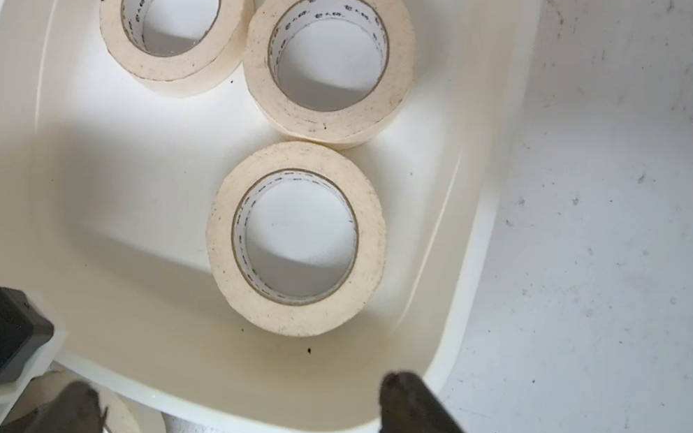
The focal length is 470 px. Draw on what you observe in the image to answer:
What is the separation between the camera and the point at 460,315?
0.254 m

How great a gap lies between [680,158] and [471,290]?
0.189 metres

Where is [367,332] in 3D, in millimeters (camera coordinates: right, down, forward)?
(9, 69, 333)

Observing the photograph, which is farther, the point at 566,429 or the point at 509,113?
the point at 566,429

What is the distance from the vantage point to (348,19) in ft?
1.156

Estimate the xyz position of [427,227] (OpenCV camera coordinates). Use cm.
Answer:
(5.0, 0.4, 34.4)

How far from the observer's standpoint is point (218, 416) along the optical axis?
0.810ft

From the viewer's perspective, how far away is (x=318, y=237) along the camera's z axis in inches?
13.57

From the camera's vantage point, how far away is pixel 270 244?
34.3cm

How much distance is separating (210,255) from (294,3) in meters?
0.175

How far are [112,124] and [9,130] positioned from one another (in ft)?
0.257

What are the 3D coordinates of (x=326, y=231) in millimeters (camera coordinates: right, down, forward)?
(-17, 9, 345)

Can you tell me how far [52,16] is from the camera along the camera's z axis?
0.317m

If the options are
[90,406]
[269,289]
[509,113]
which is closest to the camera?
[90,406]

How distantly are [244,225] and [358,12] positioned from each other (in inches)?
6.48

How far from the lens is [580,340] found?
13.58 inches

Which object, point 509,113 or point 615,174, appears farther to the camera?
point 615,174

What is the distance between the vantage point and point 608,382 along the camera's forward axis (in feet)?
1.128

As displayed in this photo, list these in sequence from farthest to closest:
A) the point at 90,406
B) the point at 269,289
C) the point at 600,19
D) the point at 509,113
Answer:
1. the point at 600,19
2. the point at 269,289
3. the point at 509,113
4. the point at 90,406

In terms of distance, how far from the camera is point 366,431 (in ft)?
0.809

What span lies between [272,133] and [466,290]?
169 millimetres

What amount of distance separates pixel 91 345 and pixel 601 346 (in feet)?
1.009
